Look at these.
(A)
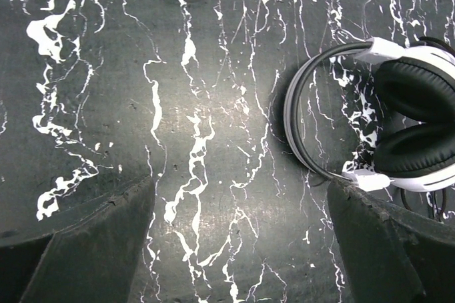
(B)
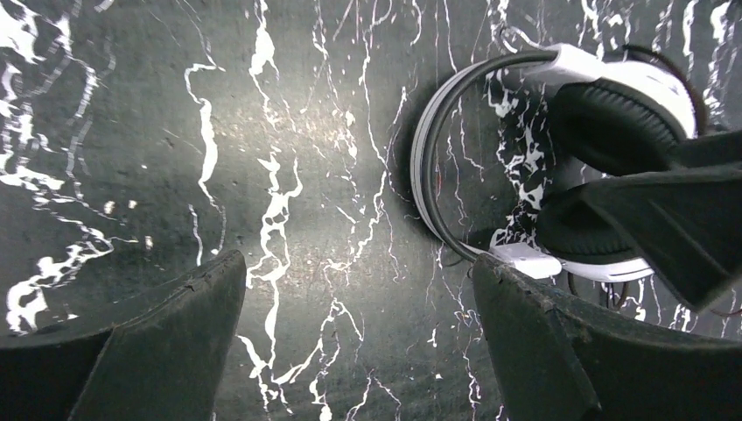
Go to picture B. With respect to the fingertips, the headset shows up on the right side of the frame.
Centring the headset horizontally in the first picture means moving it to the left.
